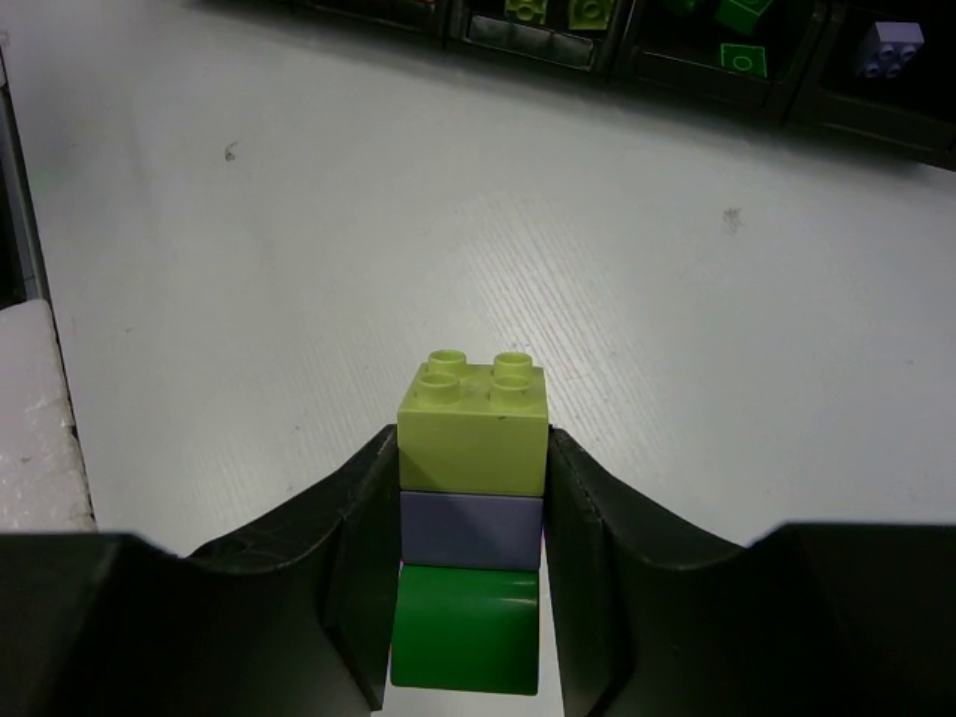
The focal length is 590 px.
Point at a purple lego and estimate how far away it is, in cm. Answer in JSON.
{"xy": [450, 529], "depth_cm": 13.0}
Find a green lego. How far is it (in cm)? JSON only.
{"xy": [472, 421], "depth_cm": 12.2}
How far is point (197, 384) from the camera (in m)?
0.356
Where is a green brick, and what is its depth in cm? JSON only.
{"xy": [466, 623], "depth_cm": 12.5}
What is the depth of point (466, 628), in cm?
12.5
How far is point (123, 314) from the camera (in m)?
0.374
